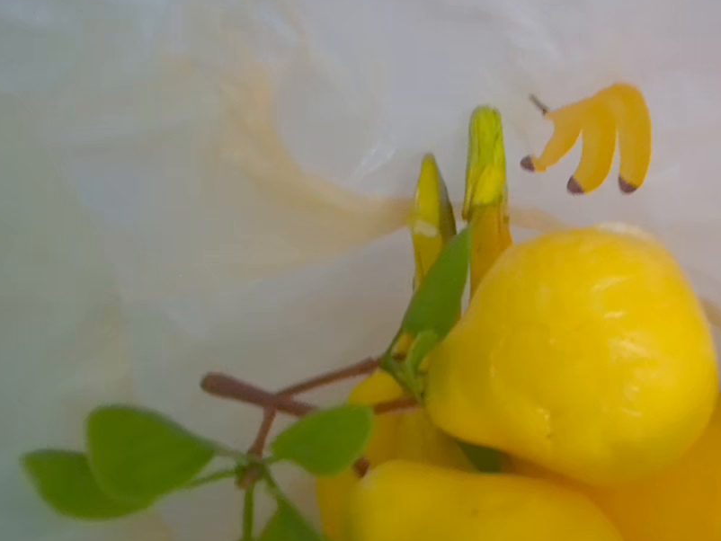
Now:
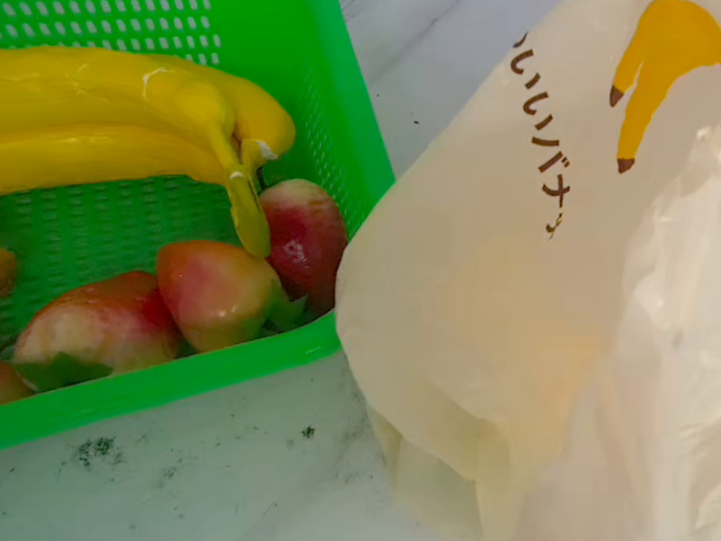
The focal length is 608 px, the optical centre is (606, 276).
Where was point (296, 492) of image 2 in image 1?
out of view
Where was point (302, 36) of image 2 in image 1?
out of view
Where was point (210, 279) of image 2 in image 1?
out of view
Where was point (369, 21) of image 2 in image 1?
out of view
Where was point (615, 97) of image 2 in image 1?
moved
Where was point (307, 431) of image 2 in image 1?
out of view
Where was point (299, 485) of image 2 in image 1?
out of view
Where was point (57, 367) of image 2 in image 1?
out of view
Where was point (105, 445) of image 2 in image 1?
out of view
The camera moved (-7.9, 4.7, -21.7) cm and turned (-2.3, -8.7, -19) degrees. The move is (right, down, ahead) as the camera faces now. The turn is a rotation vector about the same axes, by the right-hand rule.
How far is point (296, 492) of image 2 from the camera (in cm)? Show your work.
Same point in image 1: out of view, so can't triangulate
Depth ≈ 33.0 cm
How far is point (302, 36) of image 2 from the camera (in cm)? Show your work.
Same point in image 1: out of view, so can't triangulate
Depth ≈ 36.9 cm
